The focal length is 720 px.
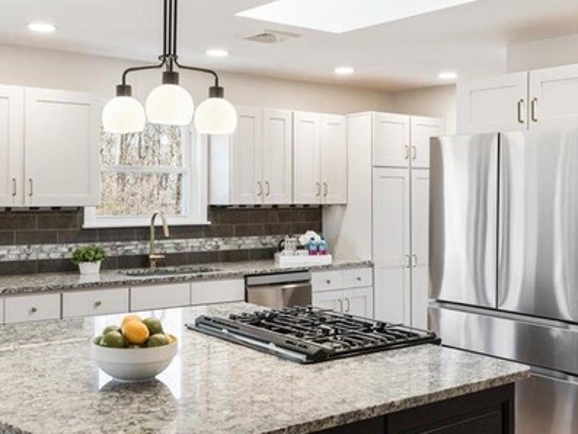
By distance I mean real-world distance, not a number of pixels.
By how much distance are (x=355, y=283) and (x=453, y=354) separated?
313cm

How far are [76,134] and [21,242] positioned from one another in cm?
83

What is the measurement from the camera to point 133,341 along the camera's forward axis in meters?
2.05

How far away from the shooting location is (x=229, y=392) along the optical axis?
6.54ft

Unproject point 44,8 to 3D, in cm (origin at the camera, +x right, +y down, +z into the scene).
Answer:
(-128, -110, 373)

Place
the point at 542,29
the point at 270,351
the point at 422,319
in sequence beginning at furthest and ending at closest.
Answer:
1. the point at 422,319
2. the point at 542,29
3. the point at 270,351

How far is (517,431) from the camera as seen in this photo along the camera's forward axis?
378cm

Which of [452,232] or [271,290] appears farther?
[271,290]

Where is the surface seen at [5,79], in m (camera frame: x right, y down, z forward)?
(-1.85, -0.90, 4.63)

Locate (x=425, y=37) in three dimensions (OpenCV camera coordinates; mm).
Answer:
(844, -1111, 4485)

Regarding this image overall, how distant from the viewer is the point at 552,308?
3.62 meters

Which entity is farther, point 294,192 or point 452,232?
point 294,192

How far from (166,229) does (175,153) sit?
0.74 meters

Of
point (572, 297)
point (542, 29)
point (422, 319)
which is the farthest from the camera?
point (422, 319)

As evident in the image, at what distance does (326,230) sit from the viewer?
6323mm

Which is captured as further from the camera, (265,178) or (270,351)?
(265,178)

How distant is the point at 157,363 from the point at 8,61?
3.31 meters

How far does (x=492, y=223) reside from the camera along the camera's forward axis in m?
3.87

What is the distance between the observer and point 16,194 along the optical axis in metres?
4.37

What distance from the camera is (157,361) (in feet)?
6.72

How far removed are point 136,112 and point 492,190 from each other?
2104 mm

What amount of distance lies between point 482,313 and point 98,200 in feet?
8.28

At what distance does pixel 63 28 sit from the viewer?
13.7 feet
